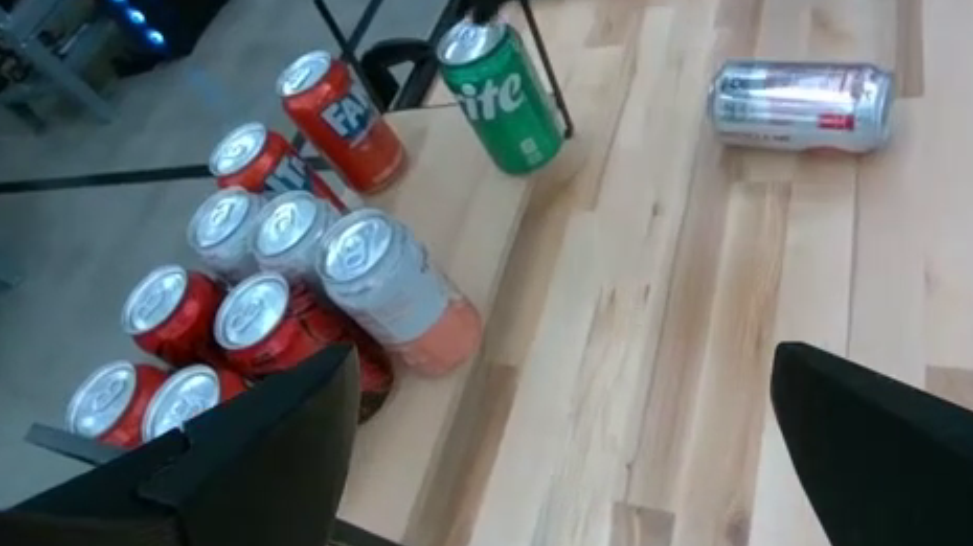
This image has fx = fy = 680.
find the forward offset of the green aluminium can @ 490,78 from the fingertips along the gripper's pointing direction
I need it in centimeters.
41.7 centimeters
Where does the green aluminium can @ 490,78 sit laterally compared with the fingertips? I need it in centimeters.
left: 2.3 centimeters
